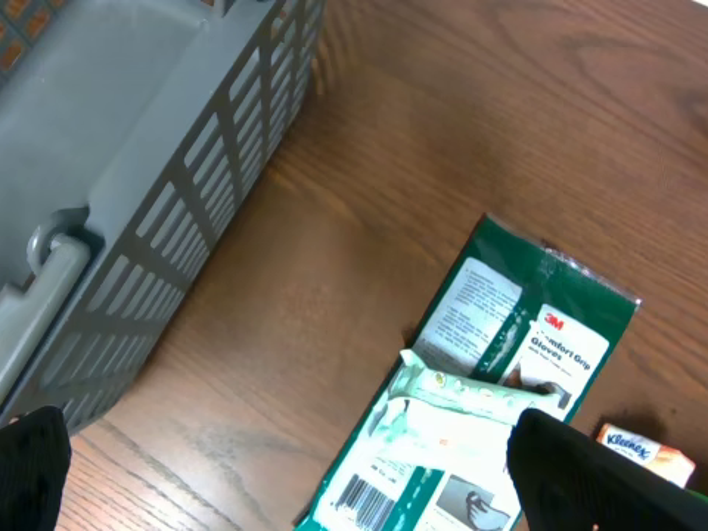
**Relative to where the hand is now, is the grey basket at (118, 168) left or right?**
left

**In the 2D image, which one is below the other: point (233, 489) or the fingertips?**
point (233, 489)

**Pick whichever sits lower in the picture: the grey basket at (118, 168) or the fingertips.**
the fingertips

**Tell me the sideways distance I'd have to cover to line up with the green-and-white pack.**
19.4 cm to the right

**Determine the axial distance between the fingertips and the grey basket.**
about 6.8 cm

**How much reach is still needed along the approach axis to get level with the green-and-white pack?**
about 25.4 cm

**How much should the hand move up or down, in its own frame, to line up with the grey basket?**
3.6 cm up

